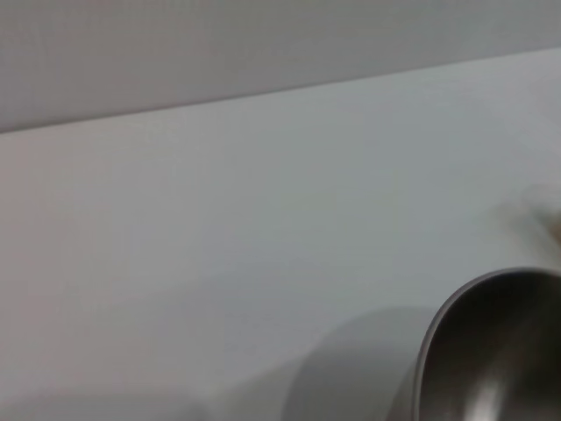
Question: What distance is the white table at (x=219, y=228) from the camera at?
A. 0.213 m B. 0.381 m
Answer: B

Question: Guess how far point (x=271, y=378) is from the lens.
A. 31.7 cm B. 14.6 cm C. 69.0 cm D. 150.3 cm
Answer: A

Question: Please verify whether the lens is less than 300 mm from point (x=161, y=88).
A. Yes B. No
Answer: B

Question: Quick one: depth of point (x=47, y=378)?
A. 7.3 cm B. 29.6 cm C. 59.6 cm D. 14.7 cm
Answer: B

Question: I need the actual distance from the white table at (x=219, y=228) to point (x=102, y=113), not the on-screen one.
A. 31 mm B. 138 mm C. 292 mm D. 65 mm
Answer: B

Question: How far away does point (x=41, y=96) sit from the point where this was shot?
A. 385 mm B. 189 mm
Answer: A

